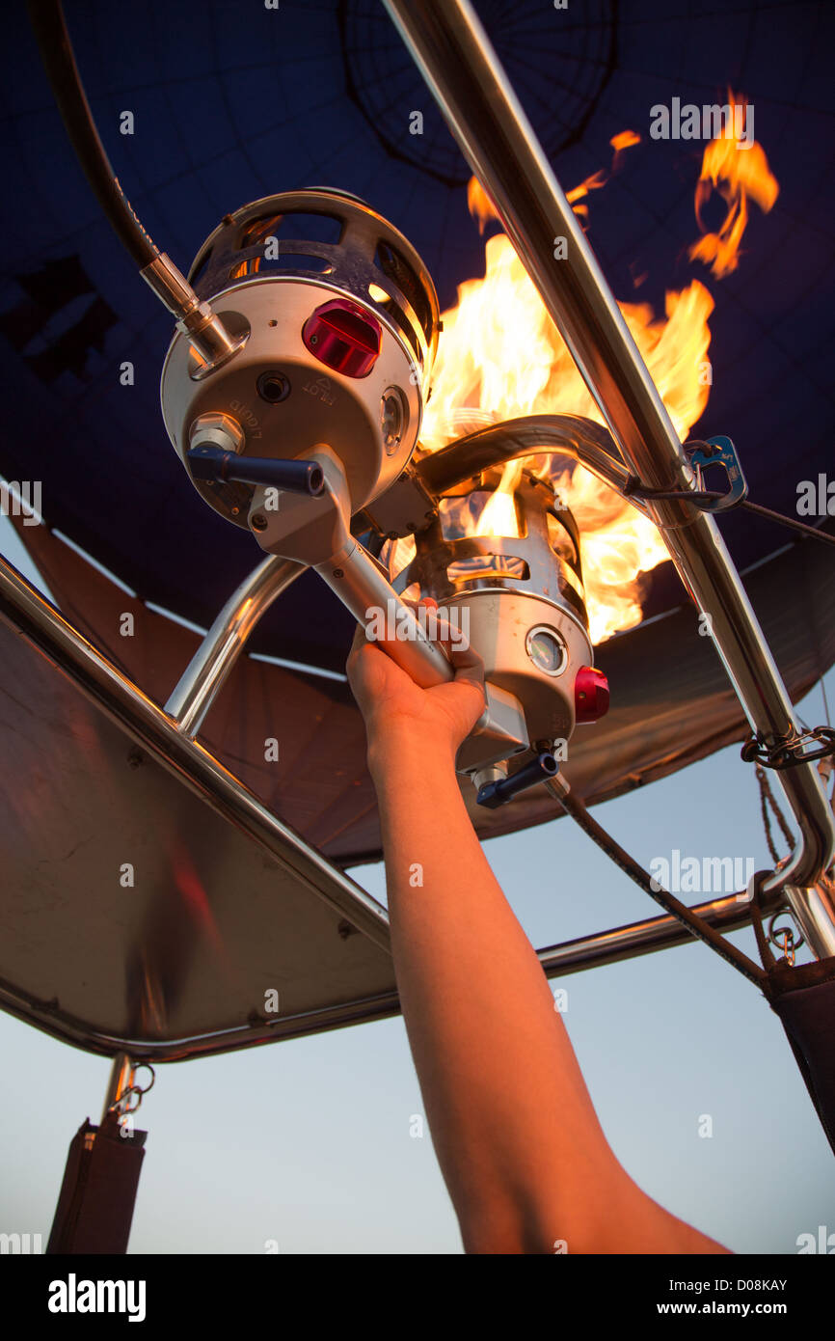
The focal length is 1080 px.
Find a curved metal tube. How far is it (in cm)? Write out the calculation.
Position in the image: (525, 444)
Opposite edges: (416, 463), (614, 444)
Span in the image = √((614 − 416)² + (463 − 444)²) = 199 px
Actual span ≈ 29.6 cm
Depth = focal length × actual span ÷ span in the image = 1080 × 29.6 ÷ 199 = 160.6 cm
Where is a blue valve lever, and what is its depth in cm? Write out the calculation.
Position in the image: (256, 470)
Opposite edges: (189, 459), (323, 480)
Span in the image = √((323 − 189)² + (480 − 459)²) = 136 px
Actual span ≈ 12.8 cm
Depth = focal length × actual span ÷ span in the image = 1080 × 12.8 ÷ 136 = 101.6 cm
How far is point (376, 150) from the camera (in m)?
1.60
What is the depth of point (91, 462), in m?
1.83
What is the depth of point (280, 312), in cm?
114.7
